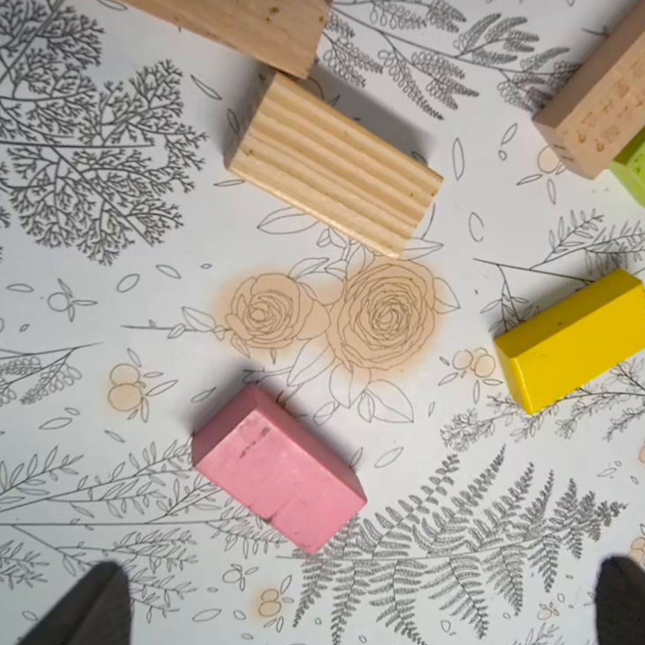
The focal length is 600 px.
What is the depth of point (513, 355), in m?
0.22
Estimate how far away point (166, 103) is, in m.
0.17
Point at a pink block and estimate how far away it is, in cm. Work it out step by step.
Position in the image: (279, 470)
Edges: (214, 414), (343, 526)
Span in the image = sqrt((343 - 214)^2 + (526 - 414)^2) = 171 px
Real span ≈ 6.3 cm
Distance from the camera = focal length * real span / span in the image = 600 * 6.3 / 171 = 22.1 cm
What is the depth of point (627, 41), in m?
0.19
